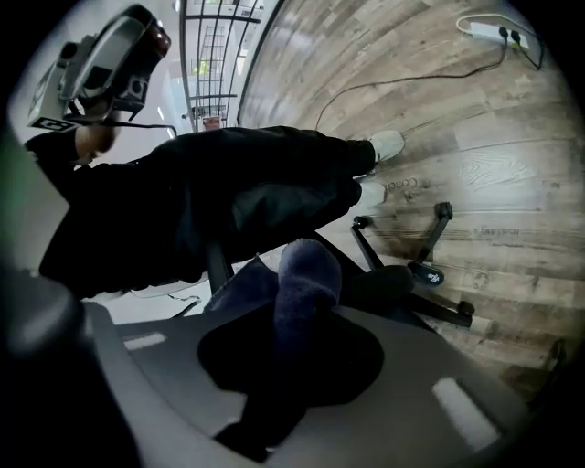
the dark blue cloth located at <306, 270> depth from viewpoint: 10.2 cm
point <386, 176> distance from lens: 54.5 cm
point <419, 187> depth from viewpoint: 43.2 cm
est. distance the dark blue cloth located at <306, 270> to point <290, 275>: 1.3 cm
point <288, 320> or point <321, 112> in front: point <288, 320>
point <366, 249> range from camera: 59.1 cm
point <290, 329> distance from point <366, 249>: 61.1 cm
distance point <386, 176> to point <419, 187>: 15.8 cm
